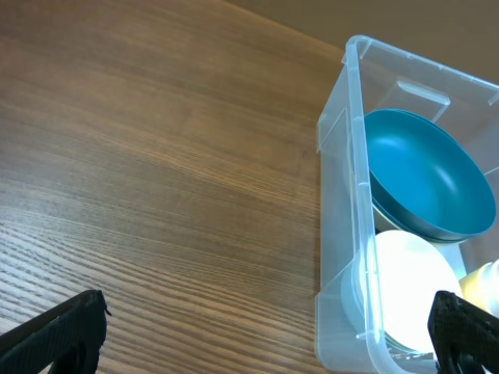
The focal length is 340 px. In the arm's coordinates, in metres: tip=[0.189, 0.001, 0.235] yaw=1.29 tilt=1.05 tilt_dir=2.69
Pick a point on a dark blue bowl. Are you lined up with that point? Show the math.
Dark blue bowl: at (431, 192)
Where the gripper would land, going straight down: (184, 368)
Error right in the picture ~ 0.306 m
Error up in the picture ~ 0.227 m
Picture right, in the arm's axes = (cos(yaw), sin(yaw)) = (cos(1.29), sin(1.29)) = (0.277, 0.961)
Picture up, in the arm's axes = (-sin(yaw), cos(yaw)) = (-0.961, 0.277)
Move = error right * picture right + error up * picture up = 0.306 * (0.277, 0.961) + 0.227 * (-0.961, 0.277) = (-0.133, 0.357) m
New position = tip + move = (0.189, 0.001) + (-0.133, 0.357) = (0.056, 0.358) m
Distance to move = sqrt((-0.133)**2 + 0.357**2) = 0.381 m
Lined up (within 0.02 m)? 0.381 >= 0.02, so no
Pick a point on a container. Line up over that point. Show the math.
Container: at (390, 78)
Where the gripper would land, going straight down: (184, 368)
Error right in the picture ~ 0.216 m
Error up in the picture ~ 0.352 m
Picture right, in the arm's axes = (cos(yaw), sin(yaw)) = (cos(1.29), sin(1.29)) = (0.277, 0.961)
Picture up, in the arm's axes = (-sin(yaw), cos(yaw)) = (-0.961, 0.277)
Move = error right * picture right + error up * picture up = 0.216 * (0.277, 0.961) + 0.352 * (-0.961, 0.277) = (-0.278, 0.305) m
New position = tip + move = (0.189, 0.001) + (-0.278, 0.305) = (-0.089, 0.306) m
Distance to move = sqrt((-0.278)**2 + 0.305**2) = 0.413 m
Lined up to begin with (within 0.02 m)? 0.413 >= 0.02, so no
